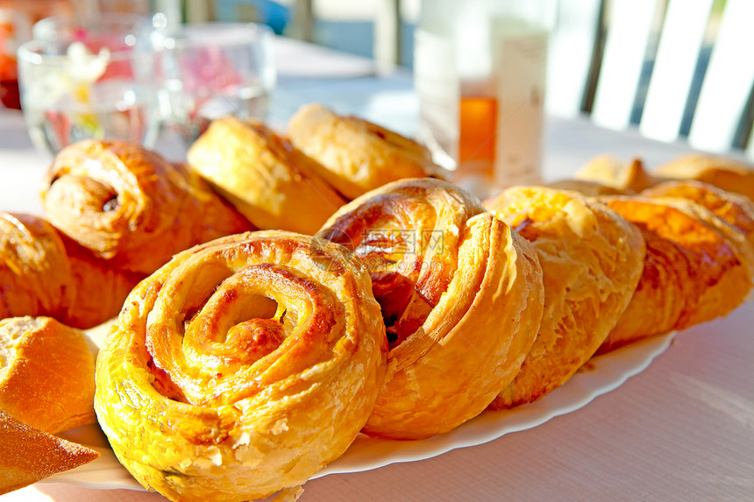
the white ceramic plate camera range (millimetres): 393
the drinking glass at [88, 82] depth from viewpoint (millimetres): 658
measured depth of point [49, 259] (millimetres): 464
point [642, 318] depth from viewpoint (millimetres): 448
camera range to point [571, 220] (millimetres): 444
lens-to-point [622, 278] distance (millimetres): 437
